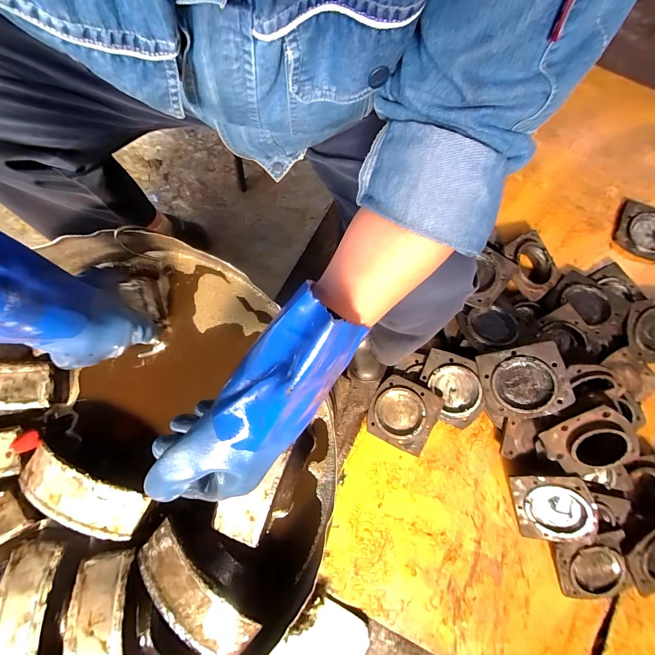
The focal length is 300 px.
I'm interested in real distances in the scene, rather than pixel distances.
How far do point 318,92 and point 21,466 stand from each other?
54.0cm

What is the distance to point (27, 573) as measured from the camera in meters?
0.347

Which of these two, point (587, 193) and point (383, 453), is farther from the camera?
point (587, 193)

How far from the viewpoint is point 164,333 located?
433 millimetres

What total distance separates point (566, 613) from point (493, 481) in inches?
13.93

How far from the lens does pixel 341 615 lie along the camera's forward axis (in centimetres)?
70.4

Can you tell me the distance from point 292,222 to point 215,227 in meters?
0.200

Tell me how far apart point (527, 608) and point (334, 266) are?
3.284 feet

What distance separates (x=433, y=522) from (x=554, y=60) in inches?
33.69

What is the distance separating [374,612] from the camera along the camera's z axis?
71.3 cm

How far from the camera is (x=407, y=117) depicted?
22.1 cm

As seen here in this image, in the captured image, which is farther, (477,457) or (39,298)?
(477,457)

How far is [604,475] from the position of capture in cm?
76.6

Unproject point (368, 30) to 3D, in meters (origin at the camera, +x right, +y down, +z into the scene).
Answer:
(0.025, -0.182, 0.186)

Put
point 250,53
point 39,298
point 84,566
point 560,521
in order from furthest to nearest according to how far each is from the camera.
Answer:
point 560,521
point 84,566
point 39,298
point 250,53

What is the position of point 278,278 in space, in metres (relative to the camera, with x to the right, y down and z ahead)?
(-0.123, -0.123, 0.772)

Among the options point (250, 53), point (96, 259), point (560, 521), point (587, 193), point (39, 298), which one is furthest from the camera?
point (587, 193)

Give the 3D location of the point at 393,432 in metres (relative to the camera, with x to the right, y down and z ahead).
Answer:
(0.160, 0.256, 0.740)

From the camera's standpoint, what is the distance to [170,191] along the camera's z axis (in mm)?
823

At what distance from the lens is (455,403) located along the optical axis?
2.425 feet

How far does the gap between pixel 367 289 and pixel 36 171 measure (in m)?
0.476

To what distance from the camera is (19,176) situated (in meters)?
0.387

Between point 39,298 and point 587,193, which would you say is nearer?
point 39,298
